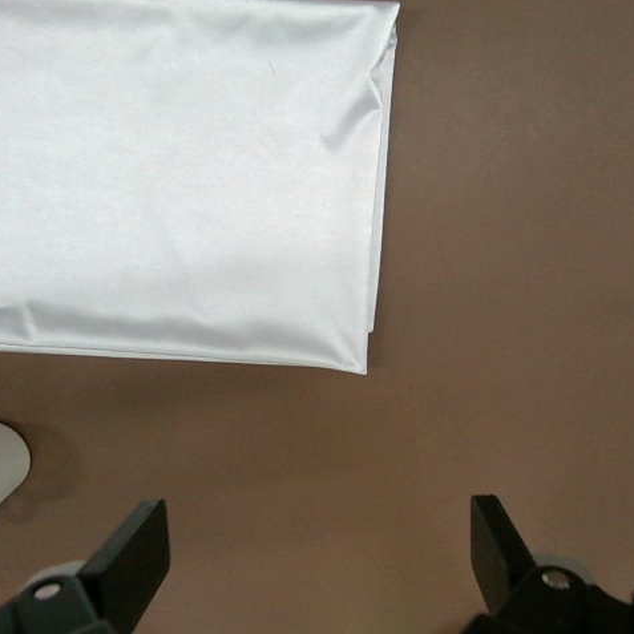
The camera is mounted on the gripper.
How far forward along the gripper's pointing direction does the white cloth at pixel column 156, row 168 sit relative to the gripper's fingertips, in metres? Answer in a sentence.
In the gripper's forward direction, the gap from the tips to the white cloth at pixel column 156, row 168 measures 0.353 m.

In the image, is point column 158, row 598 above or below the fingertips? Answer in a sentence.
In the image, point column 158, row 598 is below the fingertips.

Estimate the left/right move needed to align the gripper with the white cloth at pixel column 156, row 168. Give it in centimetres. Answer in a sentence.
Centering the tool tip on the white cloth at pixel column 156, row 168 calls for a sideways translation of 17.8 cm to the left.

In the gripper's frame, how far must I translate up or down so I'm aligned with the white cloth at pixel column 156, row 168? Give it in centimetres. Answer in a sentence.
In the gripper frame, the vertical correction needed to align with the white cloth at pixel column 156, row 168 is 16.4 cm up.

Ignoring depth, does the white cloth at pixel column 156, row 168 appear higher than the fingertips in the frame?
Yes.

